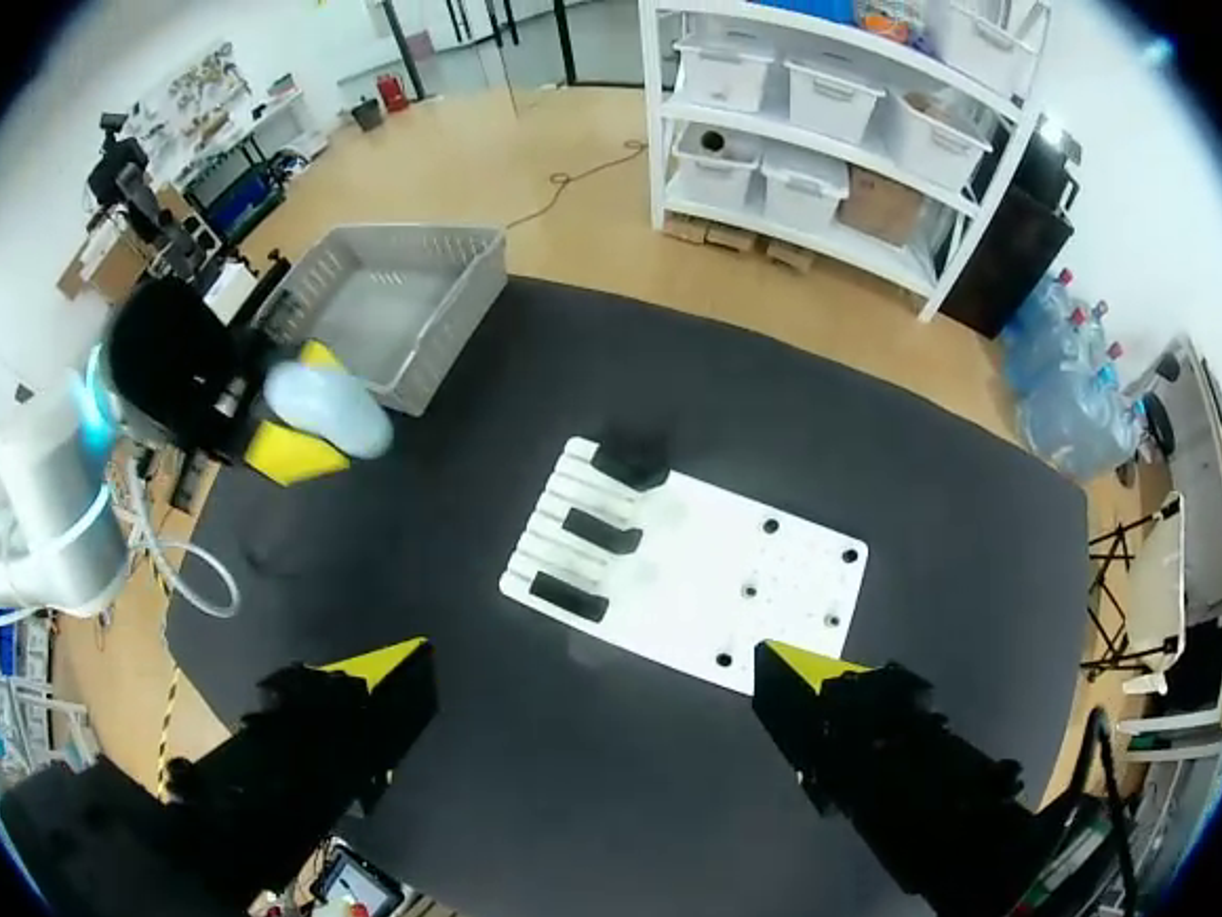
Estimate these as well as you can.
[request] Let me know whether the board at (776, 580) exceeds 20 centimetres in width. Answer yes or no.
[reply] No
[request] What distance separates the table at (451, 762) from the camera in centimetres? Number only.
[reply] 32.2
